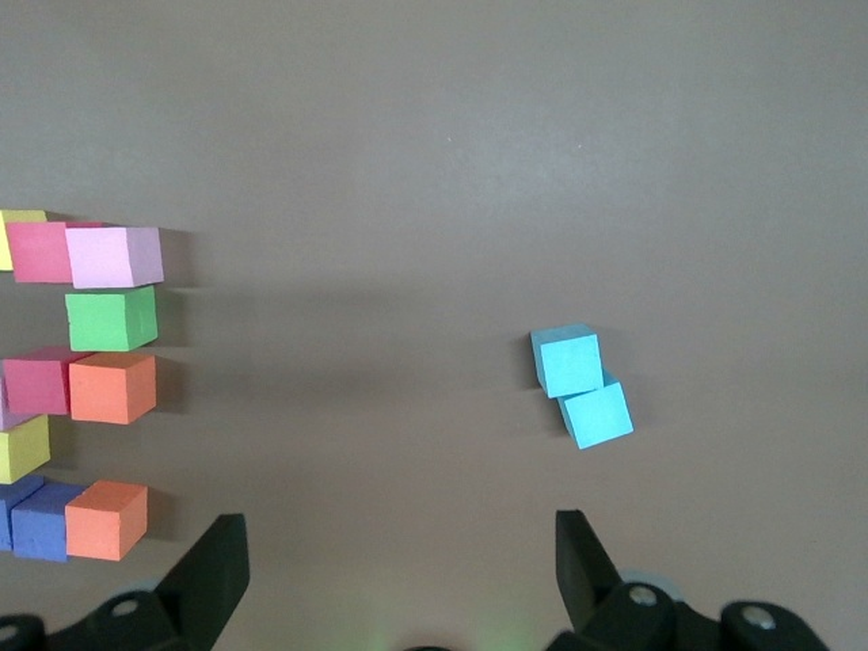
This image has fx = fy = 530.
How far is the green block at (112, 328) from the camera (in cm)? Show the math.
Real span ≈ 6.1 cm
Endpoints: (109, 290), (114, 350)
Span in pixels = √((114 − 109)² + (350 − 290)²) = 60 px
Depth = focal length × real span ÷ span in pixels = 530 × 6.1 ÷ 60 = 53.9 cm
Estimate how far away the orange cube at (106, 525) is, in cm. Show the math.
Real span ≈ 8.9 cm
Endpoints: (106, 480), (106, 559)
Span in pixels = 559 − 480 = 79 px
Depth = focal length × real span ÷ span in pixels = 530 × 8.9 ÷ 79 = 59.7 cm
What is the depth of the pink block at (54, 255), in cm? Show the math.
Real span ≈ 5.9 cm
Endpoints: (54, 223), (54, 282)
Span in pixels = 282 − 223 = 59 px
Depth = focal length × real span ÷ span in pixels = 530 × 5.9 ÷ 59 = 53.0 cm
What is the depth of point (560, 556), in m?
0.151
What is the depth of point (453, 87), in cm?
53.8
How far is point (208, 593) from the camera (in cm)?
12.5
